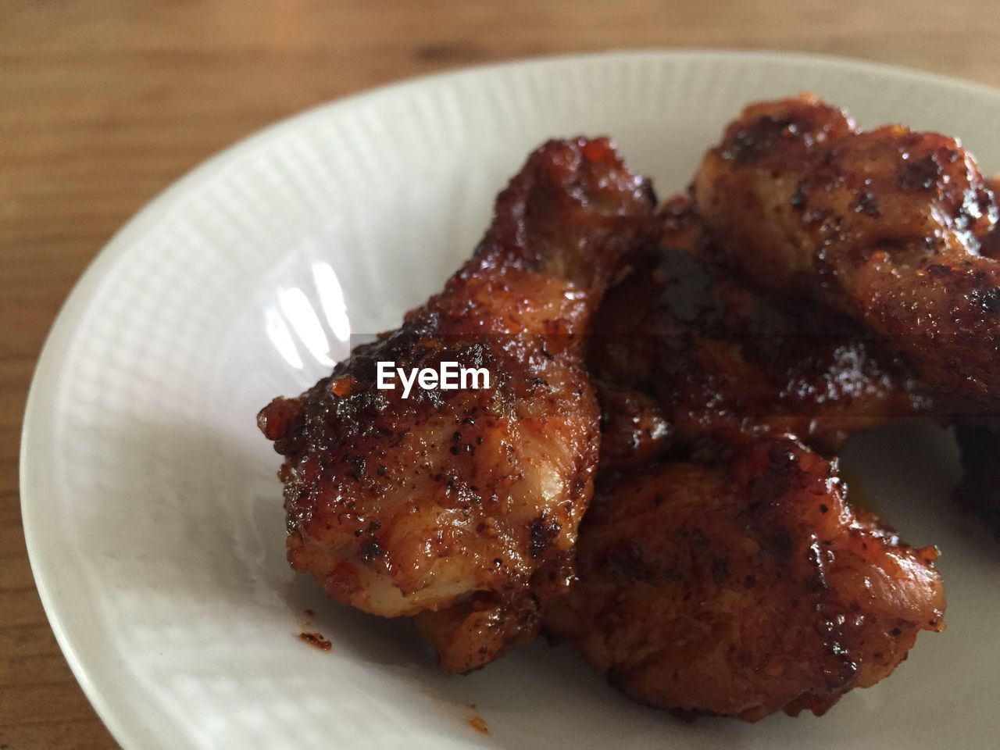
Looking through the camera, pixel column 354, row 483 is about 7 in away.
The straight-line distance between pixel column 965, row 216 and pixel column 510, row 328 is 3 in.
The depth of the grilled chicken piece at pixel column 470, row 450 is 7 in.
The distance from the camera to pixel column 919, row 332 comes out to 8 in.
The real-world distance between pixel column 919, row 332 and the grilled chicken piece at pixel column 470, row 450 is approximately 3 in.
Pixel column 965, row 216 lies at roughly 8 in from the camera.
